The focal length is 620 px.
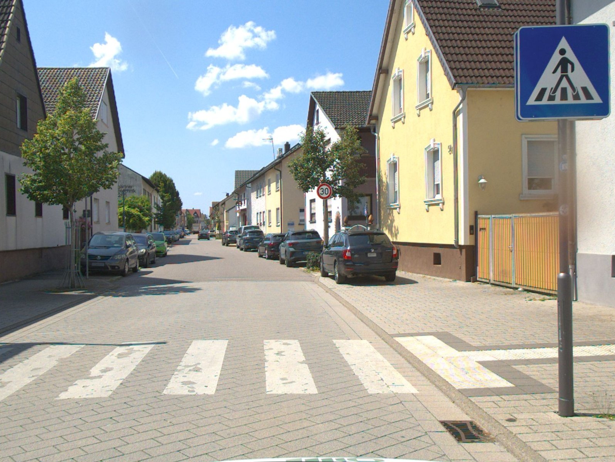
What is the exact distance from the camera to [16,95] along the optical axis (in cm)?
2084

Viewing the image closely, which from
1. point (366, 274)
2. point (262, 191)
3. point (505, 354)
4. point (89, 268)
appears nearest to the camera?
point (505, 354)

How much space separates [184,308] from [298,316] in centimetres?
269

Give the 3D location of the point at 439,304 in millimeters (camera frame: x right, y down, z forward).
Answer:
(2698, 1430, 12685)

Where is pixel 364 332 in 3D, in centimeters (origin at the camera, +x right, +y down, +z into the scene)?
(90, 152, 984)

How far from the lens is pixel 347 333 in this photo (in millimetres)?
9596

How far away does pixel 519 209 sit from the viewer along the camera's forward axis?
57.0ft

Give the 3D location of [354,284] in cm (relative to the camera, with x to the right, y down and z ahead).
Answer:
(134, 145, 1764)

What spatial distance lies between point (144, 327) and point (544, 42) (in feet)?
25.2

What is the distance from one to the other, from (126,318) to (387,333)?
5.12 metres

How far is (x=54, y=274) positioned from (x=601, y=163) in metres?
19.8

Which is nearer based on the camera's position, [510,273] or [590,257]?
[590,257]

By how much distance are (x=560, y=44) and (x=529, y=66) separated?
0.97 ft

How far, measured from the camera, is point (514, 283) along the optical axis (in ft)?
50.0

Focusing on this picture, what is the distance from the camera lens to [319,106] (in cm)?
3398

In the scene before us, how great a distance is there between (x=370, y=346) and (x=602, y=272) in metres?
5.72

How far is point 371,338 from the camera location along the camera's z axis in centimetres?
923

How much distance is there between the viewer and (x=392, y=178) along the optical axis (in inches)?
916

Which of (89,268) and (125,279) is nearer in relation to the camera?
(89,268)

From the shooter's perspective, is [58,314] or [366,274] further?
[366,274]

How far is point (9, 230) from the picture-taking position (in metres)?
19.4

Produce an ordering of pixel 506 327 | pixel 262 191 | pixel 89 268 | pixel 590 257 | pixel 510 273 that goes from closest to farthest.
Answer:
pixel 506 327 → pixel 590 257 → pixel 510 273 → pixel 89 268 → pixel 262 191

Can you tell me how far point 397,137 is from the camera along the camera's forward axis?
22359 millimetres
